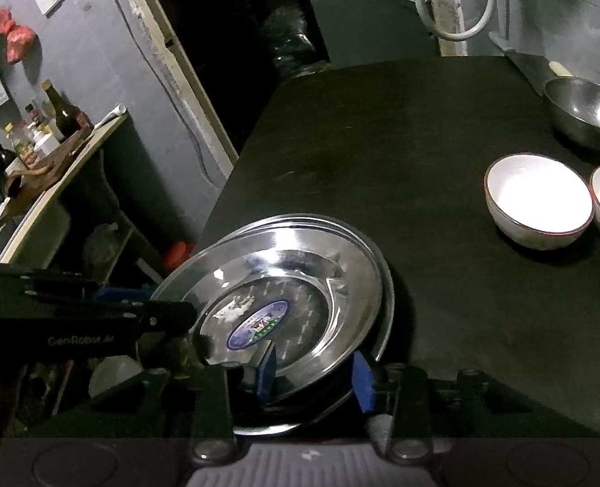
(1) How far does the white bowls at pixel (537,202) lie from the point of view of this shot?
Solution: Approximately 20 cm
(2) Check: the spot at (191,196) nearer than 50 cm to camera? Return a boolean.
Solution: False
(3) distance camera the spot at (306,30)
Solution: Approximately 152 cm
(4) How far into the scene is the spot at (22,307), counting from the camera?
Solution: Approximately 10 cm
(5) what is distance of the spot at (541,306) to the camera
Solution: Approximately 18 cm
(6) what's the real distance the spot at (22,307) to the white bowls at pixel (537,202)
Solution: Approximately 31 cm
